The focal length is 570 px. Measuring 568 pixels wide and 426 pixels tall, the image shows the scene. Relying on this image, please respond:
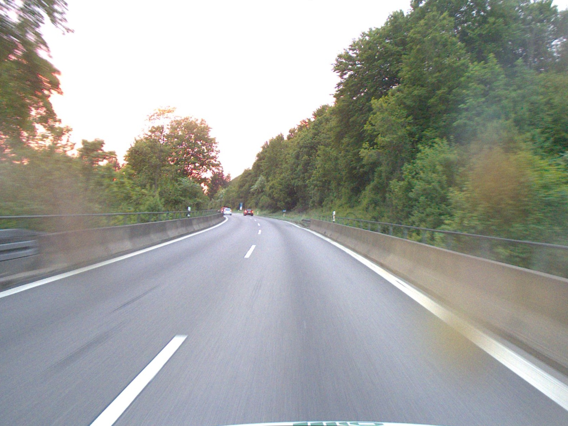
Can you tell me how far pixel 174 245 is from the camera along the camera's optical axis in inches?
918

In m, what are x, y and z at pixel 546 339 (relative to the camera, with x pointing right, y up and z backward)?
(2.90, -1.33, -6.22)

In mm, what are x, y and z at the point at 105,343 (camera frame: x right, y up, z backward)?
(-2049, -1425, -6676)

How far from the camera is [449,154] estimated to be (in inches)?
1412

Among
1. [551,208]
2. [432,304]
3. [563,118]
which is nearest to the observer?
[432,304]

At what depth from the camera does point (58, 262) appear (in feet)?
45.6

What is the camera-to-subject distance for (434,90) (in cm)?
4727

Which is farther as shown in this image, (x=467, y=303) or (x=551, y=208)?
(x=551, y=208)

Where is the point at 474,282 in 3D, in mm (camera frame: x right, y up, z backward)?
(3056, -1068, -9094)

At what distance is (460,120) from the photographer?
41109 mm

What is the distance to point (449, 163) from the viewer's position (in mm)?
36362

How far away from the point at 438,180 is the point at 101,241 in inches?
938

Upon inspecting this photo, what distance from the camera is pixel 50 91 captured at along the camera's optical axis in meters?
18.1

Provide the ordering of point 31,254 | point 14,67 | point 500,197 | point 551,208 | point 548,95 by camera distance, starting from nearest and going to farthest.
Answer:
point 31,254
point 14,67
point 551,208
point 500,197
point 548,95

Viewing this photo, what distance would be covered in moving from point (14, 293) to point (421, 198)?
29.4 m

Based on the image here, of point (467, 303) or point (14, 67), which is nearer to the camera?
point (467, 303)

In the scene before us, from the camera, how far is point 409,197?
41975 mm

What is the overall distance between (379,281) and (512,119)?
28.5 metres

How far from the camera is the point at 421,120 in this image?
54.2 meters

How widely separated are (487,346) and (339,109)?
5722 cm

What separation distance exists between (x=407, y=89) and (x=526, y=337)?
4329cm

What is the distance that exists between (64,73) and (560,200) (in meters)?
18.5

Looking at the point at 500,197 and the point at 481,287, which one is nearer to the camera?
the point at 481,287
